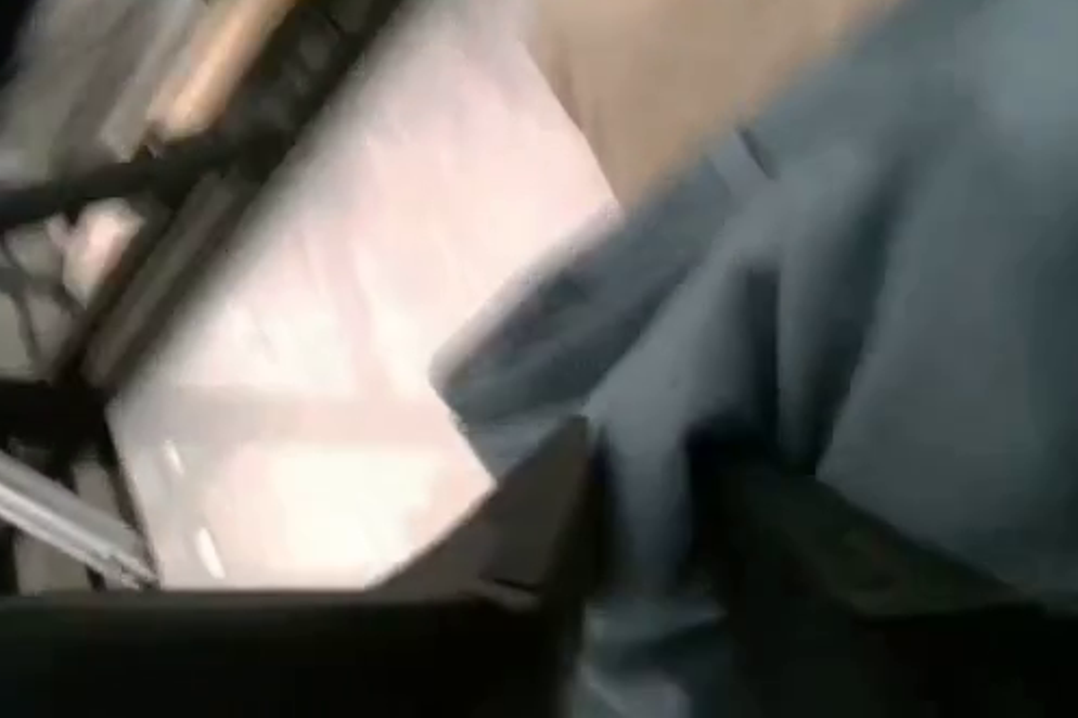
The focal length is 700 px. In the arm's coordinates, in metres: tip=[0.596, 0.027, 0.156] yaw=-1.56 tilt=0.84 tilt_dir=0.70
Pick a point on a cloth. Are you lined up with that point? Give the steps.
Cloth: pixel (1061, 402)
Spot straight below the gripper: (861, 481)
Gap right in the picture ≈ 0.055 m
Gap up in the picture ≈ 0.006 m
Picture right, in the arm's axes = (cos(yaw), sin(yaw)) = (cos(-1.56), sin(-1.56)) = (0.011, -1.000)
Picture up, in the arm's axes = (-sin(yaw), cos(yaw)) = (1.000, 0.011)
Move = gap right · picture right + gap up · picture up = 0.055 · (0.011, -1.000) + 0.006 · (1.000, 0.011) = (0.007, -0.055) m
Goal = tip + move = (0.596, 0.027) + (0.007, -0.055) = (0.603, -0.028) m
Length of the move = √(0.007² + (-0.055)²) = 0.055 m
Lined up (within 0.02 m)? 0.055 ≥ 0.02, so no
